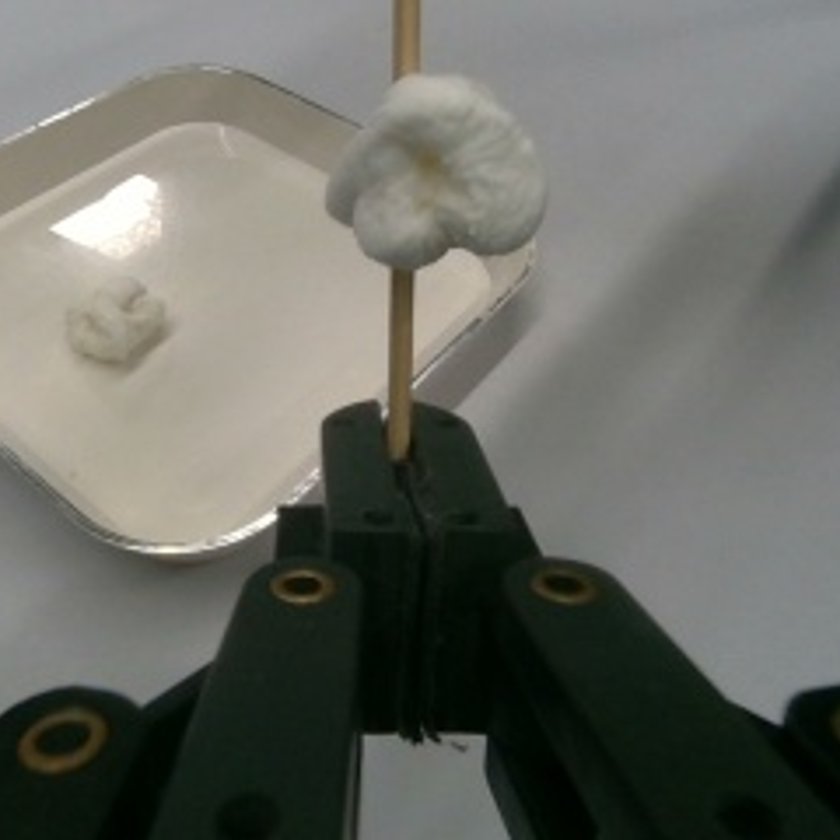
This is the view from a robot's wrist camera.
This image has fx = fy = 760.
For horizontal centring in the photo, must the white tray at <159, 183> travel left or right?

Right.

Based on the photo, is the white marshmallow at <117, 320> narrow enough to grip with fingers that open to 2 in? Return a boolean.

True

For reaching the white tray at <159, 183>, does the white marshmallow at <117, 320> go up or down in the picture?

Up.

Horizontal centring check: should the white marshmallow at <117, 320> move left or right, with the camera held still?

Right.

